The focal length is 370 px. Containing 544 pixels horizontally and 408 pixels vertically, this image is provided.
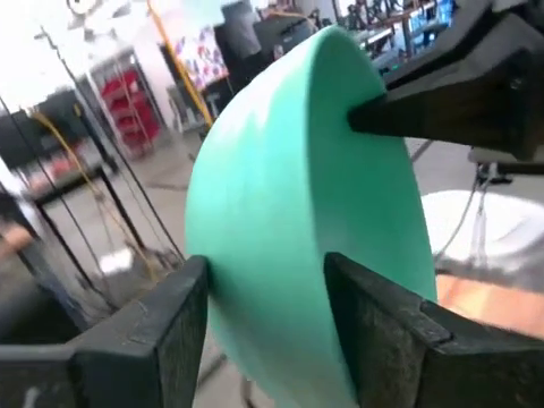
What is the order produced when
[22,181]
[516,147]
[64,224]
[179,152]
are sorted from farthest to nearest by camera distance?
[179,152], [64,224], [22,181], [516,147]

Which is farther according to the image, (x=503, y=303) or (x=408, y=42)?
(x=408, y=42)

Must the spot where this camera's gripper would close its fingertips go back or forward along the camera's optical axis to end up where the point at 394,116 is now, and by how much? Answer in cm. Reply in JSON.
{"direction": "forward", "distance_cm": 6.2}

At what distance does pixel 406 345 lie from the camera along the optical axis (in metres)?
0.069

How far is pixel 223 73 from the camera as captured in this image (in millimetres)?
5853

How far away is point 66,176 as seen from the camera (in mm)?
2264

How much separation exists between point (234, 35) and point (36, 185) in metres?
4.230

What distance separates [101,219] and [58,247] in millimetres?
782

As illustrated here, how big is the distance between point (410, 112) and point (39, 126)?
2.513m

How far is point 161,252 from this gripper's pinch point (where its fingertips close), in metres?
2.966

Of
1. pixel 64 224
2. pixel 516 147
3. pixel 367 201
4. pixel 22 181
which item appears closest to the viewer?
pixel 516 147

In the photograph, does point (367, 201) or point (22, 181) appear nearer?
point (367, 201)

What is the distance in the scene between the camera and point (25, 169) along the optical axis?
2114 mm

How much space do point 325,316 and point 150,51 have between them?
5.848m

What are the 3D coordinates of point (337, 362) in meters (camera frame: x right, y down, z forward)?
(0.015, 0.037, 0.086)

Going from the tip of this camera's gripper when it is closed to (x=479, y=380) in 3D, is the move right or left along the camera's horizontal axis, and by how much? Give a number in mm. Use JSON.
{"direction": "right", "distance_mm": 28}

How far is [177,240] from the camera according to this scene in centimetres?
319.4

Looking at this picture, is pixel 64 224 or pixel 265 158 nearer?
pixel 265 158

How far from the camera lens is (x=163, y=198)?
4.162 meters

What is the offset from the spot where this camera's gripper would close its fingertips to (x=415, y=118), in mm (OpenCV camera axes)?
(63, -58, 60)

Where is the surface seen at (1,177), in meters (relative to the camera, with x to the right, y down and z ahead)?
(-1.765, -0.175, 2.236)

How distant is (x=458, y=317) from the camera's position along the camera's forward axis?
7.1cm

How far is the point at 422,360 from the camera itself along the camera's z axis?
2.54 inches

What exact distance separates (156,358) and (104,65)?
5769 millimetres

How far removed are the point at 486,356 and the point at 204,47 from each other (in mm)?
6185

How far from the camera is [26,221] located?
2259mm

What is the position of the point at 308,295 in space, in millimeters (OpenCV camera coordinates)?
(8, 21, 86)
